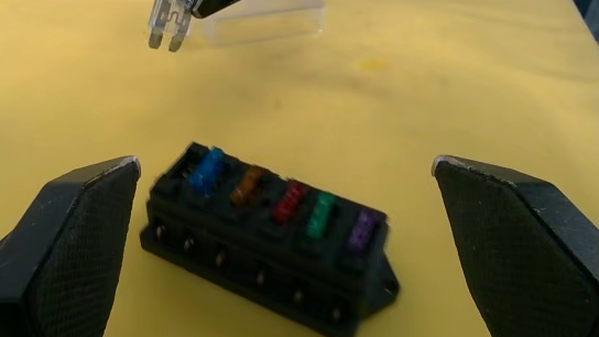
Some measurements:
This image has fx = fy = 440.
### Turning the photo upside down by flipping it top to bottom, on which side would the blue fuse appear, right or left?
Left

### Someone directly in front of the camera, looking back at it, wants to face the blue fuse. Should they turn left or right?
Right

